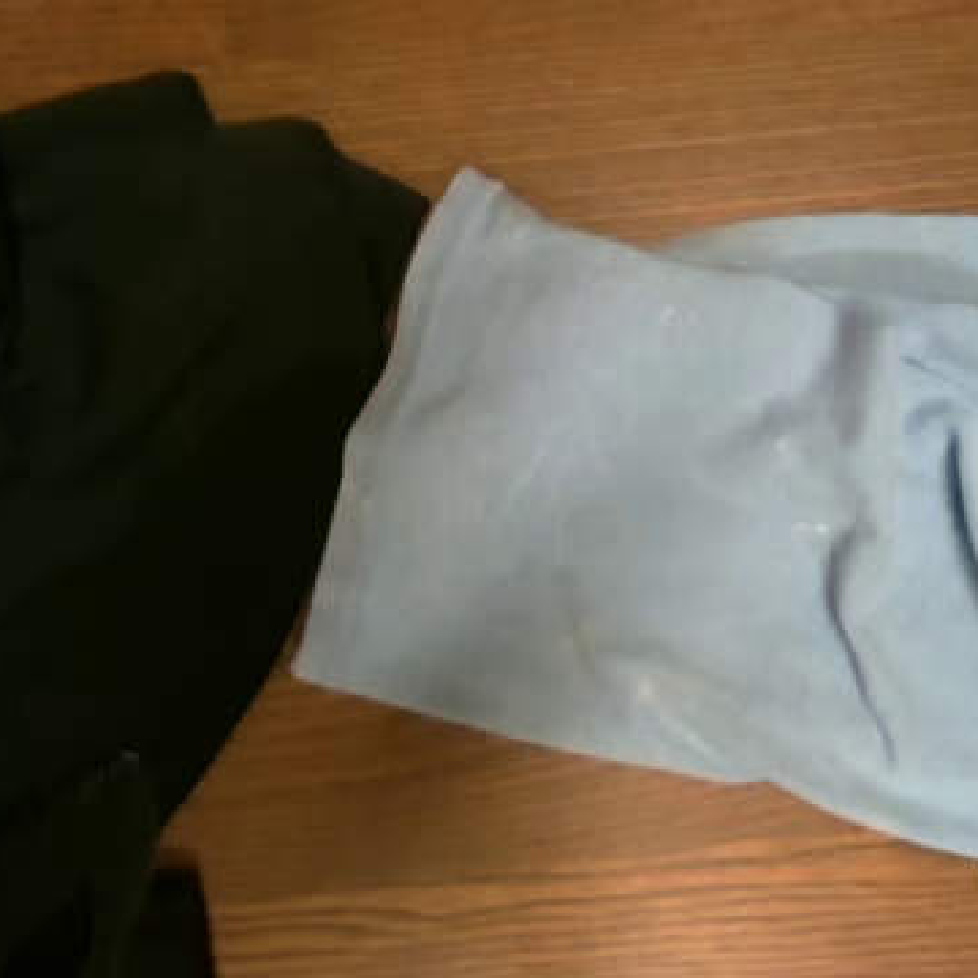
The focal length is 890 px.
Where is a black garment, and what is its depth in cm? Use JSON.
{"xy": [50, 300], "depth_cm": 29.0}
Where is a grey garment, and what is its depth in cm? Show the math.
Position in the image: (865, 512)
Opposite edges: (860, 822), (905, 218)
Size in the image = √((905 - 860)² + (822 - 218)²) = 606 px
Real size ≈ 22.0 cm
Depth = focal length × real size / size in the image = 890 × 22.0 / 606 = 32.3 cm
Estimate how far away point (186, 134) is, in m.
0.295
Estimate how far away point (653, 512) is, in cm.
31.6
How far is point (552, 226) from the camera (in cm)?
31.0
